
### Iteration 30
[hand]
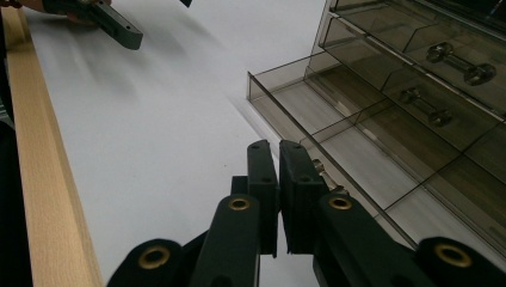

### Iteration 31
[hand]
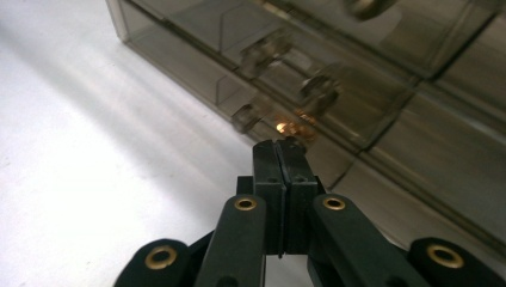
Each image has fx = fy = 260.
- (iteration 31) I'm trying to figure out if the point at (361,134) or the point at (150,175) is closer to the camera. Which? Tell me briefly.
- The point at (361,134) is in front.
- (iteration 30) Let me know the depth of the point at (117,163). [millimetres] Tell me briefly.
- Depth: 190 mm.
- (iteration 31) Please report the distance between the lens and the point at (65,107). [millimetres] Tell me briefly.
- Close to 131 mm.
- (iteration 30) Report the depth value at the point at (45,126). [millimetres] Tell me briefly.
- 229 mm from the camera.
